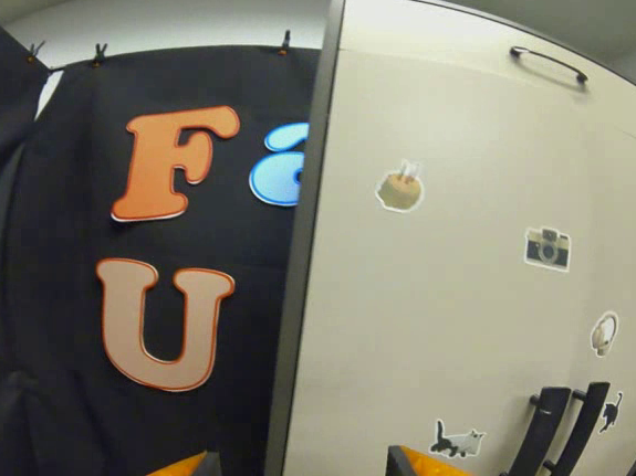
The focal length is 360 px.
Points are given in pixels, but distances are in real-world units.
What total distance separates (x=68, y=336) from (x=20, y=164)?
1.828 ft

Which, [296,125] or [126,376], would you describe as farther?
[296,125]

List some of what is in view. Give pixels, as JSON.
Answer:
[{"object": "brown cake", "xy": [402, 188]}, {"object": "shoe cabinet", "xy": [470, 335]}]

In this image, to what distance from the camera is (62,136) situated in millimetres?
798

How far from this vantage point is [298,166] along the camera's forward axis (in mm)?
855

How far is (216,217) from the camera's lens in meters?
0.816

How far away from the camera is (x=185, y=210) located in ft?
2.661

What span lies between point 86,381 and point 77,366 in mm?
52

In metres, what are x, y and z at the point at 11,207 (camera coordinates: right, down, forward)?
(-0.772, -0.137, 0.652)

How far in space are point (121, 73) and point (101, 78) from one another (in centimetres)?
6.9

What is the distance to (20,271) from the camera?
647 mm

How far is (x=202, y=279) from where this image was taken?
78.3 cm

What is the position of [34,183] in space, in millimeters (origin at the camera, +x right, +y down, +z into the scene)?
(-747, -208, 720)

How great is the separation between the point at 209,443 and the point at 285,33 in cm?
139.2

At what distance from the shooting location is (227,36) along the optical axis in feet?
3.138

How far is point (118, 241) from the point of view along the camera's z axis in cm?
77.4
